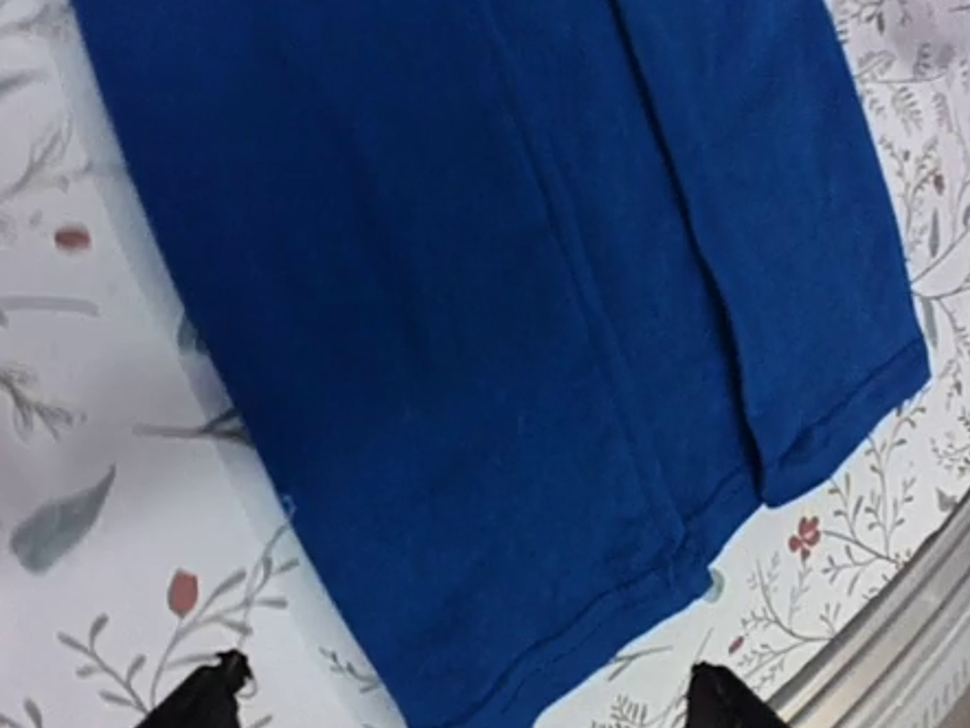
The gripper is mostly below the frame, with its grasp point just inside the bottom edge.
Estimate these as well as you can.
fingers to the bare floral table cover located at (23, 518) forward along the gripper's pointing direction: 4.8 cm
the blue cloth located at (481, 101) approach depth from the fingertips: 12.9 cm
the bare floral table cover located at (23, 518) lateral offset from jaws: 9.7 cm left
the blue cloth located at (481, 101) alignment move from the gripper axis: 0.5 cm right, 6.0 cm up
